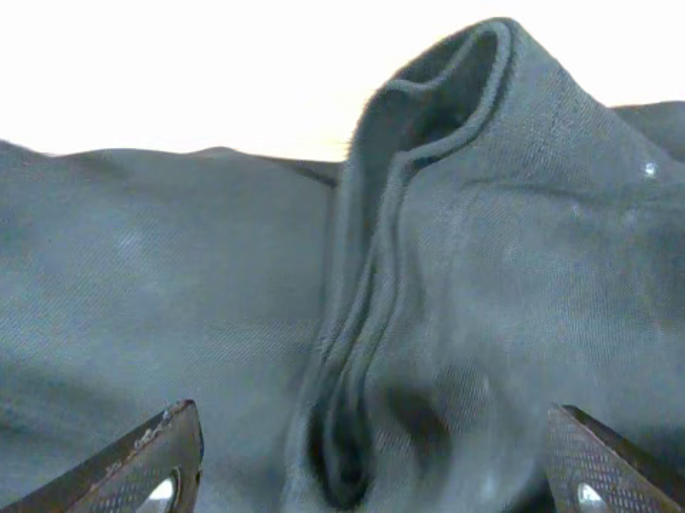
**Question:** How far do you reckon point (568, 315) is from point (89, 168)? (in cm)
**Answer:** approx 15.8 cm

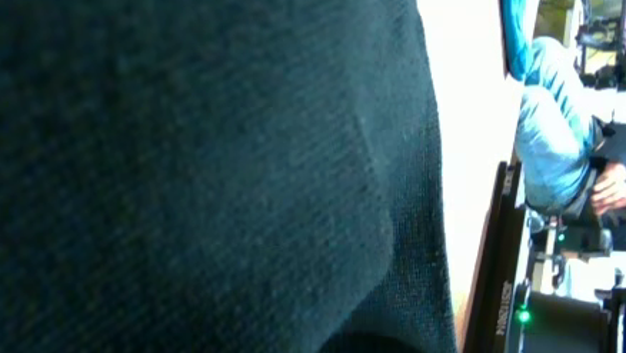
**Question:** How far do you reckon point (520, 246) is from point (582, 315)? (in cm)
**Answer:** approx 6.5 cm

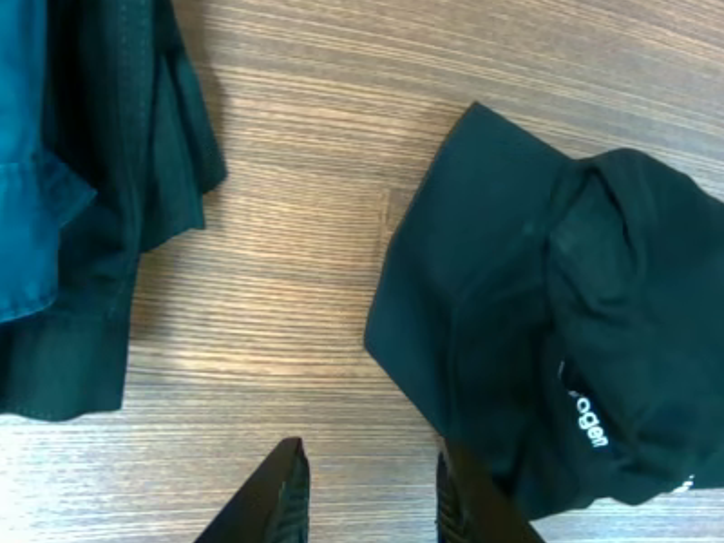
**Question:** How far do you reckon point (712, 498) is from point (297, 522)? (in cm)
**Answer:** approx 37.7 cm

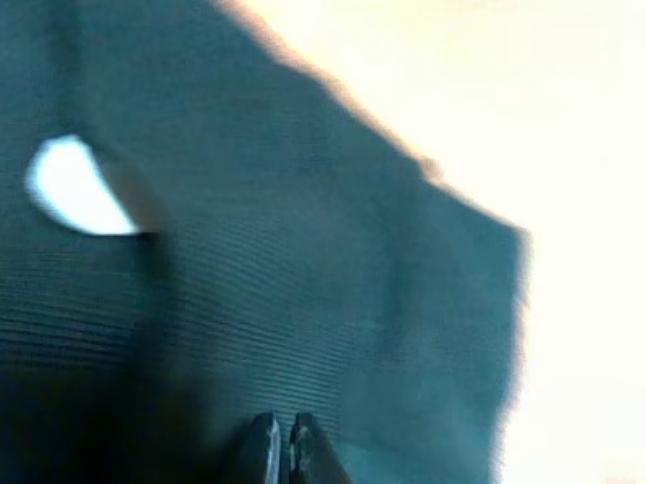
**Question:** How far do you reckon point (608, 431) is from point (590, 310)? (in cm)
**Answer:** approx 20.1 cm

